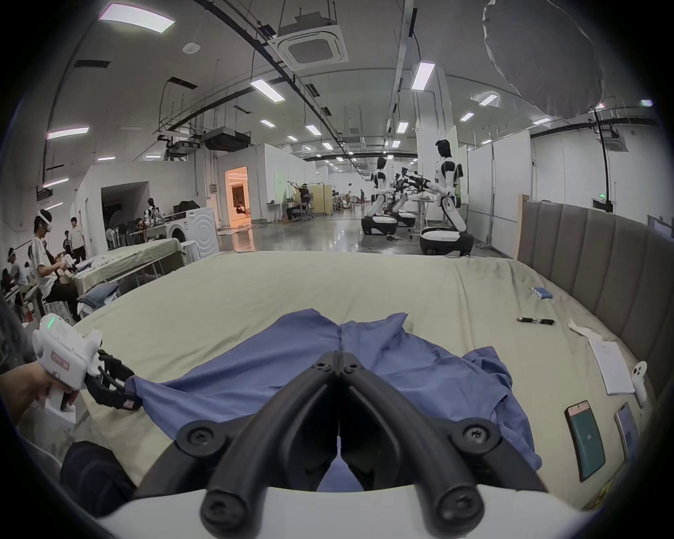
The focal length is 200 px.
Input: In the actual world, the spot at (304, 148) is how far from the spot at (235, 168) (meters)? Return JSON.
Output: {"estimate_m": 2.971}
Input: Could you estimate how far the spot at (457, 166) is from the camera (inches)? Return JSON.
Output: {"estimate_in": 75.0}
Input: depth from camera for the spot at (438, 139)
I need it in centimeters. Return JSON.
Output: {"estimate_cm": 451.0}
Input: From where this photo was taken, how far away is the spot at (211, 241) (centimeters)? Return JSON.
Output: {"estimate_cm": 259.5}
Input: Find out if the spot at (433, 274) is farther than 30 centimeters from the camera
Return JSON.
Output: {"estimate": true}
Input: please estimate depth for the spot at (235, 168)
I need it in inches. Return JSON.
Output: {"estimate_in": 255.7}
